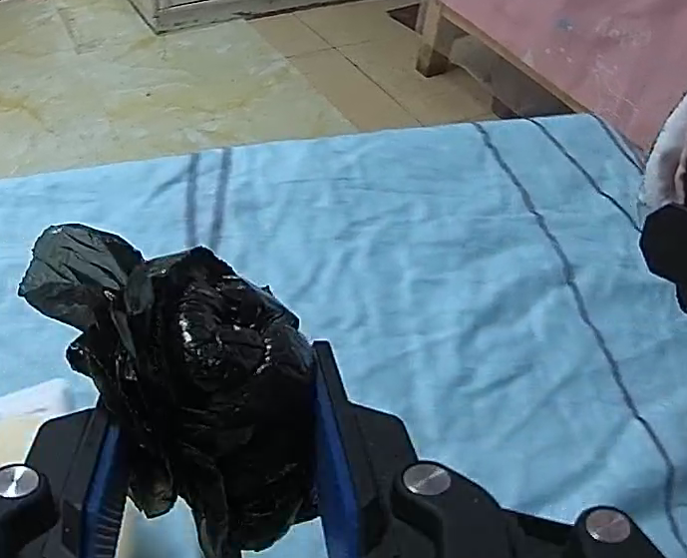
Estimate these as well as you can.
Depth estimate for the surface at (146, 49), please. The depth is 1.78 m.
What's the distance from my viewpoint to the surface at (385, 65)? The depth is 1.86 m.
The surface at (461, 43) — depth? The surface at (461, 43) sits about 1.68 m away.
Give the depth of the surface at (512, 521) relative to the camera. Looks like 0.08 m.
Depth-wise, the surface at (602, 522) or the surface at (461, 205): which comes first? The surface at (602, 522) is nearer.
